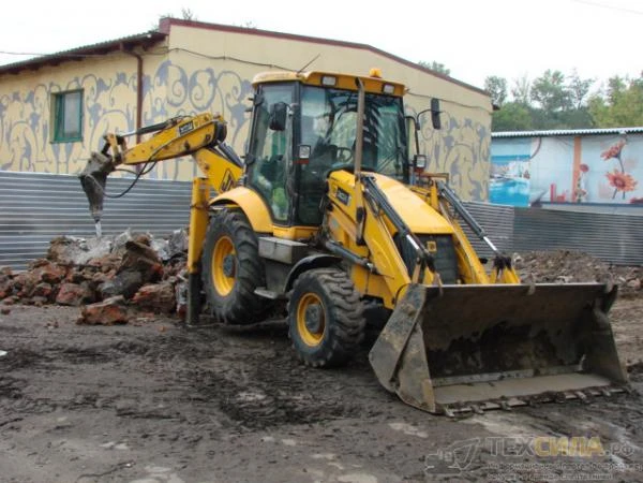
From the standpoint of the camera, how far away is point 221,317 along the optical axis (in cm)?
862

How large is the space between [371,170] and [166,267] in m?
4.42

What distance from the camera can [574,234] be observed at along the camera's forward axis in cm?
1852

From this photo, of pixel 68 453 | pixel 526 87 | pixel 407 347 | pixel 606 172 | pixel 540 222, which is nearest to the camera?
pixel 68 453

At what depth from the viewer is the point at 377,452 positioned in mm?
4969

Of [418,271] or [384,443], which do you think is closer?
[384,443]

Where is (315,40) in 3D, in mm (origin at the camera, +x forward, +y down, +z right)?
(17906, -4897, -144)

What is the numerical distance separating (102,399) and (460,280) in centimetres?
348

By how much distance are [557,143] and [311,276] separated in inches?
1122

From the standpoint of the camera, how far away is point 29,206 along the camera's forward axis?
12.3 m

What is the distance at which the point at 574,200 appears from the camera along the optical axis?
32938 mm

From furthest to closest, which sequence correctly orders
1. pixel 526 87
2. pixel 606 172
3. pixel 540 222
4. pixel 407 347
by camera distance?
pixel 526 87, pixel 606 172, pixel 540 222, pixel 407 347

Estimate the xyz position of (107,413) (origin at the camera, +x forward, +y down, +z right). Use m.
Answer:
(5.60, 1.31, -1.63)

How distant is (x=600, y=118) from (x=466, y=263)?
5487cm

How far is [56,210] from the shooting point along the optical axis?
1262 cm

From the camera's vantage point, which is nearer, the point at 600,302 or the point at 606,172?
the point at 600,302

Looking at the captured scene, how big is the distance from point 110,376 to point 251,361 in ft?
4.79

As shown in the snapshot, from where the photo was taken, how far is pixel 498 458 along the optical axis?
193 inches

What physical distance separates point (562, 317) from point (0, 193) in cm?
911

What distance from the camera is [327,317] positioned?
674 centimetres

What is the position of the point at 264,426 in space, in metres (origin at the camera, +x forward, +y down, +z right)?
(5.41, 1.36, -0.42)

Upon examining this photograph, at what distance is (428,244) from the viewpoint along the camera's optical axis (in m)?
6.91

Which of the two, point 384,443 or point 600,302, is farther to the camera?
point 600,302
